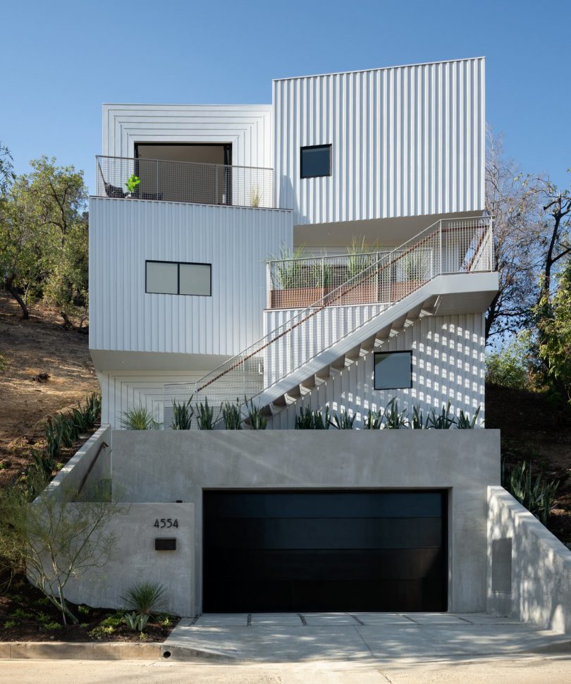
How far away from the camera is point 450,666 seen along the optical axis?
34.9 feet

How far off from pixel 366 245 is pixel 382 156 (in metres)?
2.64

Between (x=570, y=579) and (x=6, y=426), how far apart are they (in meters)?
16.0

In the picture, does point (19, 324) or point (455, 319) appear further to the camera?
point (19, 324)

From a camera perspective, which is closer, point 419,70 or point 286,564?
point 286,564

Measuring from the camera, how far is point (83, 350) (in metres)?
35.8

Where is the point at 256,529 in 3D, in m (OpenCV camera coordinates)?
(-0.60, 3.96, 16.45)

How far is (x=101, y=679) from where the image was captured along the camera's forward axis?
33.3ft

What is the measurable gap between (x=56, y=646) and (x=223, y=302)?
1081 cm

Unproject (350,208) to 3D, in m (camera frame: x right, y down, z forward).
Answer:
(1.76, -3.64, 21.17)

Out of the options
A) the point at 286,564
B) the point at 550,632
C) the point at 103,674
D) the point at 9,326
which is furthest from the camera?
the point at 9,326

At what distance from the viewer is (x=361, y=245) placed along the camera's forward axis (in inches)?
869

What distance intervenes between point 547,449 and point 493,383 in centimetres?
758

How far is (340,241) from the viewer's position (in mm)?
22672

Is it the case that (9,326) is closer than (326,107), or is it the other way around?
(326,107)

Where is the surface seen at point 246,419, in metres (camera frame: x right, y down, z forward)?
(-0.88, 1.74, 17.48)

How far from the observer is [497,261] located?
29.6m

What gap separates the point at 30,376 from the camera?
3084 centimetres

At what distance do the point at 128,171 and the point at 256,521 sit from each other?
413 inches

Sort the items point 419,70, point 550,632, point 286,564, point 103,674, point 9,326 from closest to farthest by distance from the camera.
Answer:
point 103,674 < point 550,632 < point 286,564 < point 419,70 < point 9,326

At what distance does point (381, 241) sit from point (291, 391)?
6.66 m

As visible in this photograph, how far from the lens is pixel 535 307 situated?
2364cm

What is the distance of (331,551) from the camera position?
16.4 meters
